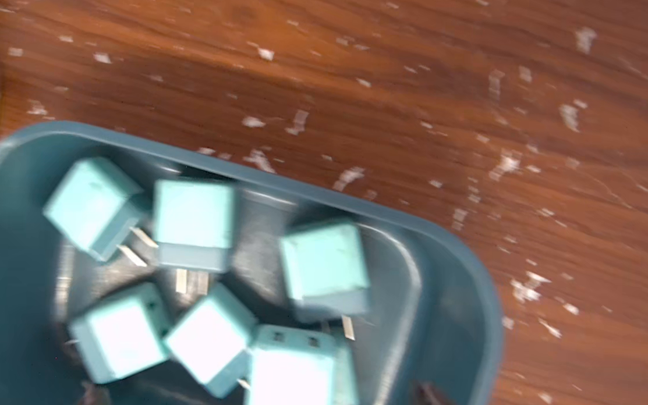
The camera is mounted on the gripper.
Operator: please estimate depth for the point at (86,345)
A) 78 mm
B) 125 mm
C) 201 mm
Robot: C) 201 mm
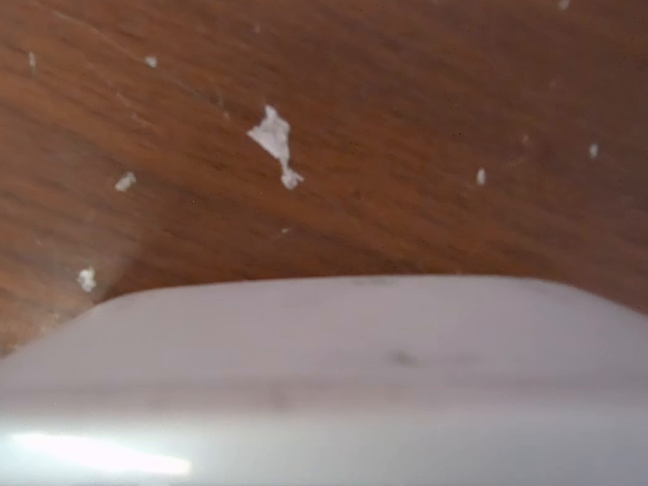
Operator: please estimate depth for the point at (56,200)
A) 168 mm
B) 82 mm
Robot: B) 82 mm
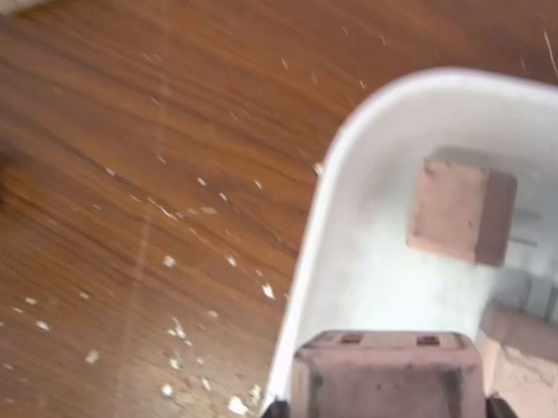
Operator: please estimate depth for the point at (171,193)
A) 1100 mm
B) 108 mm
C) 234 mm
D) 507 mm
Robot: C) 234 mm
